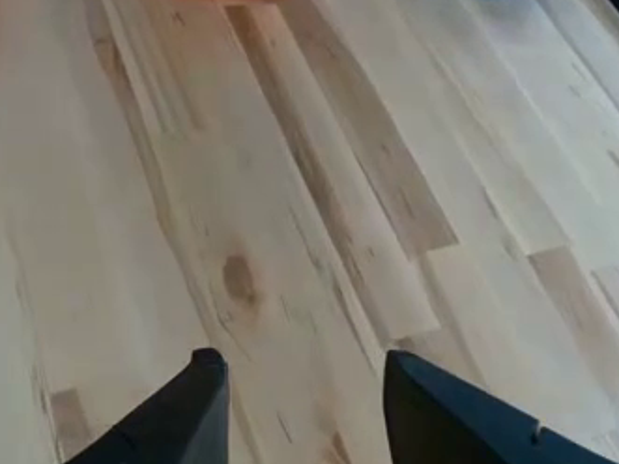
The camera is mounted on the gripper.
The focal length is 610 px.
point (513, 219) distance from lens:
431 millimeters
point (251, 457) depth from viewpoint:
287 millimeters
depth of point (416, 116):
457 millimeters
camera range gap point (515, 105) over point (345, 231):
121 millimeters
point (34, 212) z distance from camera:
319 millimeters
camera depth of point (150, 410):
75 millimeters
